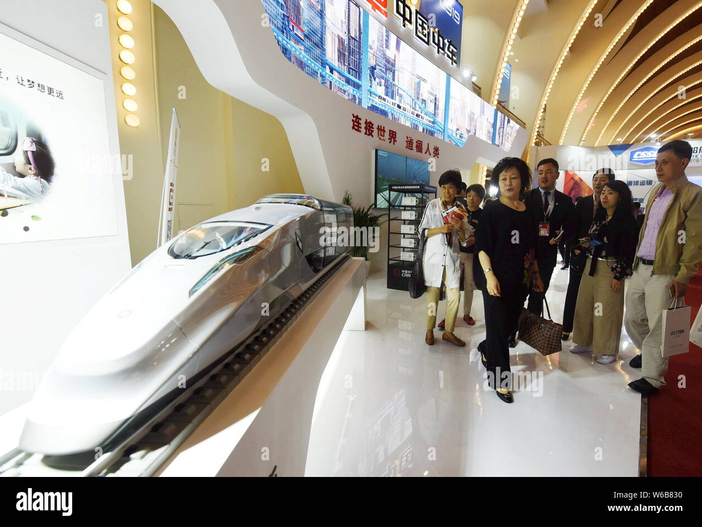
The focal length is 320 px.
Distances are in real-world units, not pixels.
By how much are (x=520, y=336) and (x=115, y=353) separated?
238 cm

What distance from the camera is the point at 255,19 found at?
10.9 feet

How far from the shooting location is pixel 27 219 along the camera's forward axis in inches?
78.3

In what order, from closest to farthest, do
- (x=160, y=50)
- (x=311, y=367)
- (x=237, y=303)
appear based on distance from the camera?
1. (x=237, y=303)
2. (x=311, y=367)
3. (x=160, y=50)

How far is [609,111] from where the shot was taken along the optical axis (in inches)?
776

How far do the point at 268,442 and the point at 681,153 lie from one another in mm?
2920

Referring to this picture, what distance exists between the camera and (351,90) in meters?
5.61

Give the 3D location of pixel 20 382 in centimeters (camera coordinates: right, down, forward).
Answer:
(-226, 82, 216)

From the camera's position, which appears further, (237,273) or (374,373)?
(374,373)

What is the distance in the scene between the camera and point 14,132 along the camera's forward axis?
1.88 metres

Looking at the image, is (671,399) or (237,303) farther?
(671,399)

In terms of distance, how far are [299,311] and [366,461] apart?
0.85m

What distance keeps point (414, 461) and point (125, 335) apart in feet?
4.82

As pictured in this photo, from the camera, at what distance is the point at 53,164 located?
7.02 ft

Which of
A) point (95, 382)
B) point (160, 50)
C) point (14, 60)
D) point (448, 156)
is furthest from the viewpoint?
point (448, 156)

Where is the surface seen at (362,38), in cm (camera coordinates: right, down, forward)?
(22, -399, 564)

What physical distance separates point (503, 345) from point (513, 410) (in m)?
0.41

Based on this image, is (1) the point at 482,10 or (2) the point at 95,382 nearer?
(2) the point at 95,382

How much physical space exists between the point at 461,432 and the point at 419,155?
22.4 ft

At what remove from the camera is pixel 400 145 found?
6.90 m

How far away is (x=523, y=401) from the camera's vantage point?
7.17ft

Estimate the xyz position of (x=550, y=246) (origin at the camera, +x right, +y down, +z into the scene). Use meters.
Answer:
(1.91, -0.16, 3.04)

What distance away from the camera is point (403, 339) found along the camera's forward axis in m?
3.22
